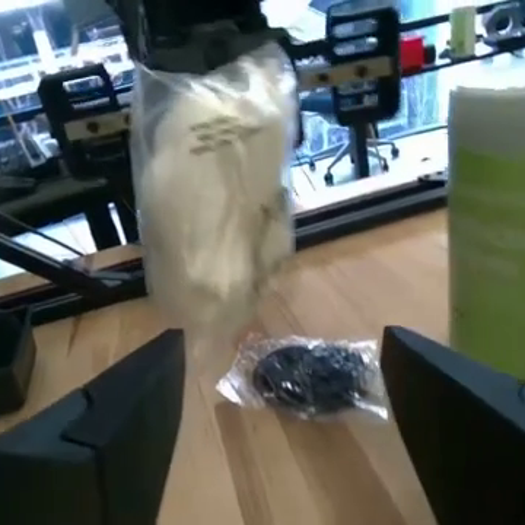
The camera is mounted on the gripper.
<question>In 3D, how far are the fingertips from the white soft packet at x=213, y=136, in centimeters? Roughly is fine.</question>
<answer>7</answer>
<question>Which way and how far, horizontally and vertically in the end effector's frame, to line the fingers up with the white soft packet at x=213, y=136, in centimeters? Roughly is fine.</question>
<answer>left: 2 and up: 4</answer>
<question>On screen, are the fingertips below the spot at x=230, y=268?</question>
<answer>yes</answer>
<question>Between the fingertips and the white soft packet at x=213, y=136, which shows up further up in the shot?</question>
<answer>the white soft packet at x=213, y=136</answer>
